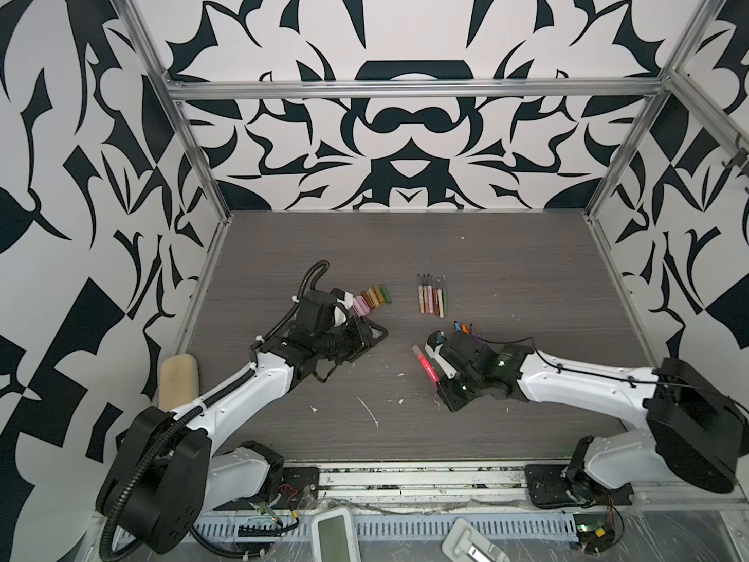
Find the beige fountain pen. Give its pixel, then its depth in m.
(420, 292), 1.036 m
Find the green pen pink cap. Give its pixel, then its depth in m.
(445, 297), 1.024 m
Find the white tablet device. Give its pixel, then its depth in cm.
(333, 538), 66.7 cm
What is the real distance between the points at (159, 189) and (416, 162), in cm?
67.7
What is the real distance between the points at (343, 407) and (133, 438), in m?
0.480
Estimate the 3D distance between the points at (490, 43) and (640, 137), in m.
0.491
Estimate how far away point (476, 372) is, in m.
0.654
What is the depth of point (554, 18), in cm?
84.7
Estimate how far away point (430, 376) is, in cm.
85.7
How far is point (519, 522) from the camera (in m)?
0.720
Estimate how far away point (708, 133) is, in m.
0.792
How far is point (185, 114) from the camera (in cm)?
100.7
